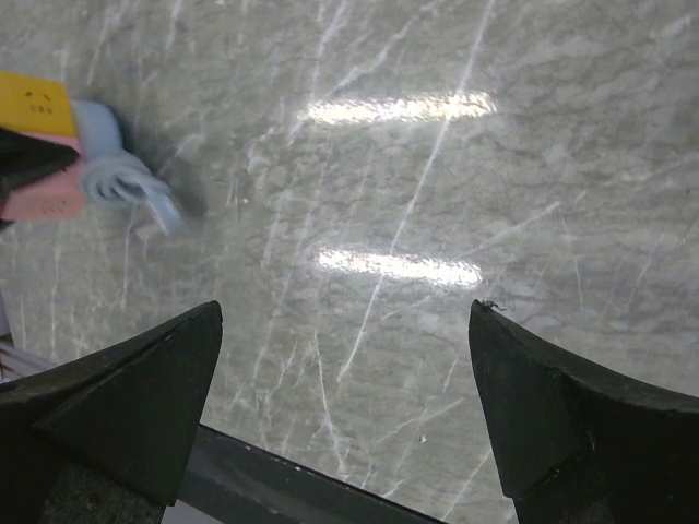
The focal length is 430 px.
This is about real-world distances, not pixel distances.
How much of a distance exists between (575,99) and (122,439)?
0.853 feet

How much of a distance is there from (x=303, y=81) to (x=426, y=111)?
10.0cm

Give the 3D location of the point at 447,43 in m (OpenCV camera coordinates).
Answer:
(0.055, -0.134, 0.263)

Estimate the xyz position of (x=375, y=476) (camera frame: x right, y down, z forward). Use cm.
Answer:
(1.5, 18.9, 37.3)

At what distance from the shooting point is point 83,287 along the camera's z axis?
53.1 centimetres

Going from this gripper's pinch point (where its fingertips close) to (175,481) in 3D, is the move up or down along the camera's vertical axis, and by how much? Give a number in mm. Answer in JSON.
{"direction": "down", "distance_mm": 41}

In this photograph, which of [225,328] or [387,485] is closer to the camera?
[387,485]

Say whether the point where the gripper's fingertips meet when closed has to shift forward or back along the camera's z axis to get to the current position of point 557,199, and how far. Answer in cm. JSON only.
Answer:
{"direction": "forward", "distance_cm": 10.5}

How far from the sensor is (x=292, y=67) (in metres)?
0.319

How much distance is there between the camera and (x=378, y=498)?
37.8 cm

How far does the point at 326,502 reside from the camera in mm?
407

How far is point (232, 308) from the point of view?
410 millimetres

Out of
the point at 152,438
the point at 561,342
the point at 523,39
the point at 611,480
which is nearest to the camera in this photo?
the point at 611,480

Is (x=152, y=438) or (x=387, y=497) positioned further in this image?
(x=387, y=497)

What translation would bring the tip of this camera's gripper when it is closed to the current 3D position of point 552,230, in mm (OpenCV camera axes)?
(123, -36, 110)

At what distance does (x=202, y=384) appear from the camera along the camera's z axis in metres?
0.132

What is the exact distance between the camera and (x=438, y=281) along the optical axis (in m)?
0.302

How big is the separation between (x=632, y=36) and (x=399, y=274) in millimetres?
195

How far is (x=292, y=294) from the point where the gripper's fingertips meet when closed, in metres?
0.226

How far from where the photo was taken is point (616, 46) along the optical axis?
0.733 feet

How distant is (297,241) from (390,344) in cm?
11.2

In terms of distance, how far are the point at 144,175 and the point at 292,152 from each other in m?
0.149

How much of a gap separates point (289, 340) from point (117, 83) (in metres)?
0.301

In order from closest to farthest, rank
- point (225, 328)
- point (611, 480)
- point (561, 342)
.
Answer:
point (611, 480), point (561, 342), point (225, 328)

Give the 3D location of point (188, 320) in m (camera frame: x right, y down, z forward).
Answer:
(-0.049, 0.018, 0.124)

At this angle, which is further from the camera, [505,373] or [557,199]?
[557,199]

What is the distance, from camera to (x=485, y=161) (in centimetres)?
26.9
